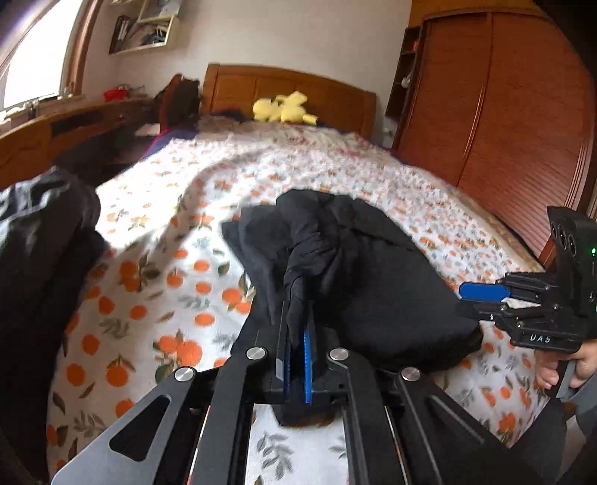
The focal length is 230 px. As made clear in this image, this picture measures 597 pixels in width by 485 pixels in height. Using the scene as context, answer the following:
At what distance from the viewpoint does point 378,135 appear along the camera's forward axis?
196.1 centimetres

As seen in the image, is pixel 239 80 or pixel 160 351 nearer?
pixel 160 351

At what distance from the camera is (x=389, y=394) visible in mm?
62

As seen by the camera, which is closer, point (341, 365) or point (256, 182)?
point (341, 365)

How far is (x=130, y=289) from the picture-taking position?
0.212 metres

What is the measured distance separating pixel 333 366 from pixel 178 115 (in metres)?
1.455

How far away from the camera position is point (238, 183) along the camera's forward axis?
1.733 feet

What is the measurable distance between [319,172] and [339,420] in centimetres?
73.1

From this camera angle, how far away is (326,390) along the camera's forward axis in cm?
6.3

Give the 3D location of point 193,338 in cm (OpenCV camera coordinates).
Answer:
(-9.8, 8.2, 19.0)

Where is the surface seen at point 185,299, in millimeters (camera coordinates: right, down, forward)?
(-125, 54, 232)

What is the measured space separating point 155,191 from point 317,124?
1406 millimetres

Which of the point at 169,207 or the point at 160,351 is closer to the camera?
the point at 160,351

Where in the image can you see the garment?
(355, 268)

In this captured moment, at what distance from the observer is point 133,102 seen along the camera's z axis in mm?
1058

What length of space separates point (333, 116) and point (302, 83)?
403 millimetres

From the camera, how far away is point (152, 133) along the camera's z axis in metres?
1.094

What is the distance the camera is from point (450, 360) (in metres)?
0.177

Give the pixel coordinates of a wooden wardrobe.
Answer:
(504, 112)
